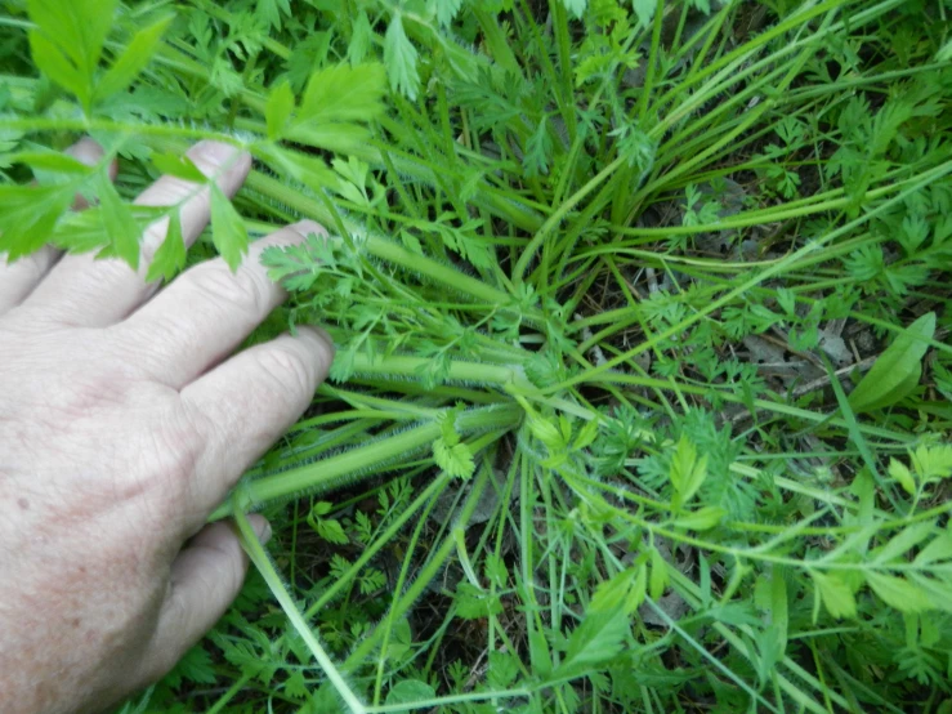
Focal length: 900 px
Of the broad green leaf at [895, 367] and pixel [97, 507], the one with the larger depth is the broad green leaf at [895, 367].
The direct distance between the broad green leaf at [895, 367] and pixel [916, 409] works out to 3.1 centimetres.
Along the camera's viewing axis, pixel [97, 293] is 25.1 centimetres out.
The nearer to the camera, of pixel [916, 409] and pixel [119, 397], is pixel [119, 397].
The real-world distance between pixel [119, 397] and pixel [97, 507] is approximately 2.9 centimetres.
